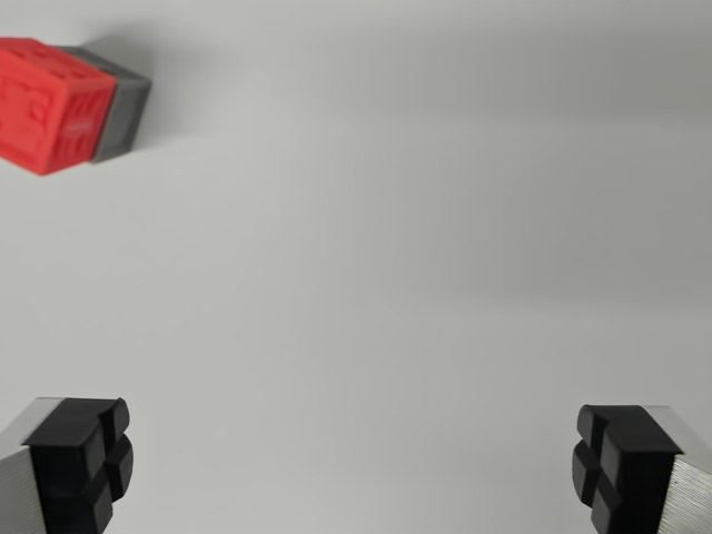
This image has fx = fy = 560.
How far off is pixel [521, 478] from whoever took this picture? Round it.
~19 inches

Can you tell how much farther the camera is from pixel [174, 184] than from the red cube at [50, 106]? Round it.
~5 inches

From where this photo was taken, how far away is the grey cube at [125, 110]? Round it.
~14 inches

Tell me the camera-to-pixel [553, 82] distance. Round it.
~15 inches

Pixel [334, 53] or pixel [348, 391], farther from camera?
Pixel [348, 391]

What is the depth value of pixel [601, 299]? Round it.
~17 inches

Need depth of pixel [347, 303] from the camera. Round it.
~17 inches

